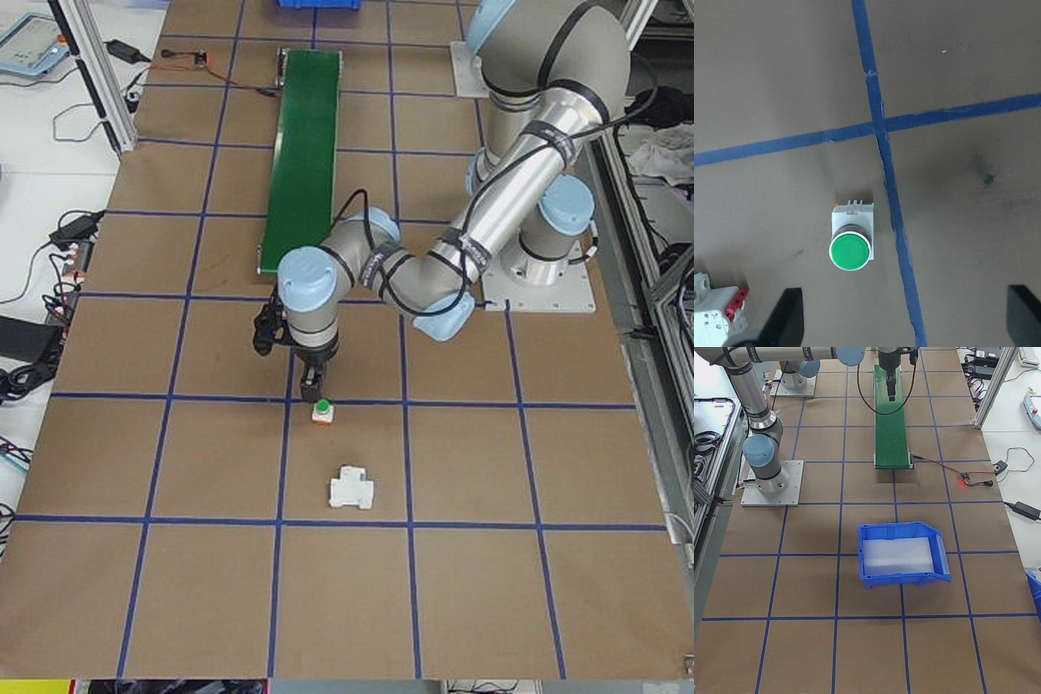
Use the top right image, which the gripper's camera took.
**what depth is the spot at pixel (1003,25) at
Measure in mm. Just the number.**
242

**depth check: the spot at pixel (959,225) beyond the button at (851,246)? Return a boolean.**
True

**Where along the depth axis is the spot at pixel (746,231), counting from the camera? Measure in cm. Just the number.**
27.6

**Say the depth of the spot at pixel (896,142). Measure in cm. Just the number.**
26.0

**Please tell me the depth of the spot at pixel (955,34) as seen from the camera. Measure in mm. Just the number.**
244

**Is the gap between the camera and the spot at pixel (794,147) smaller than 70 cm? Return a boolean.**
True

